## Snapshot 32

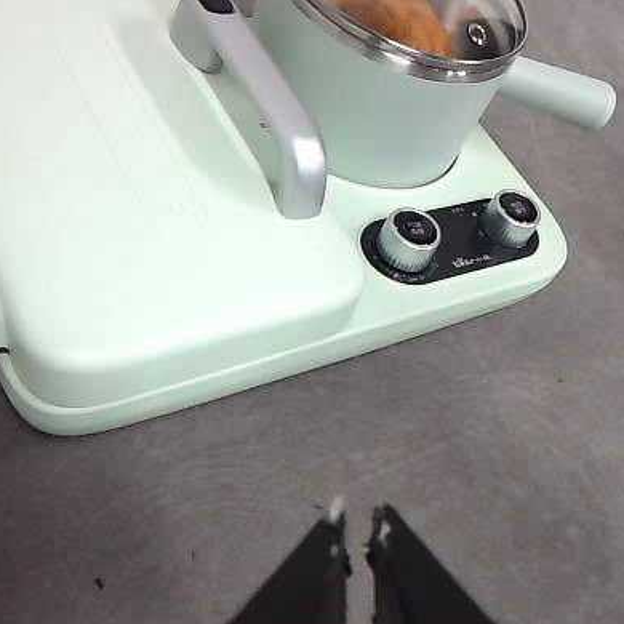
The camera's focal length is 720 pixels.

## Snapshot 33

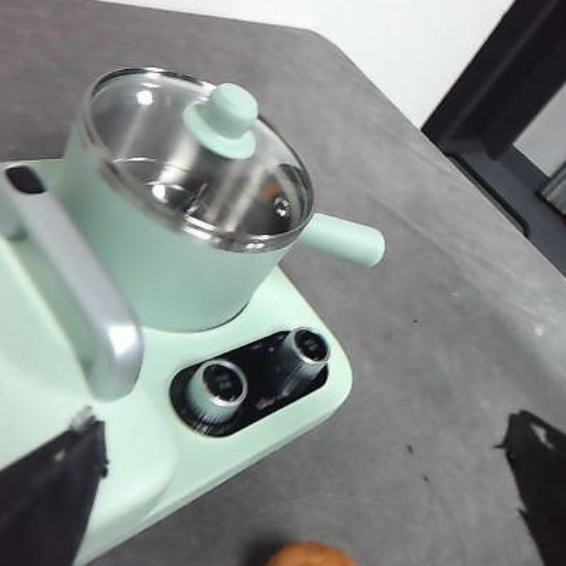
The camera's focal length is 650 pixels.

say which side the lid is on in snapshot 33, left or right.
left
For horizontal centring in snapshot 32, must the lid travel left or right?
left
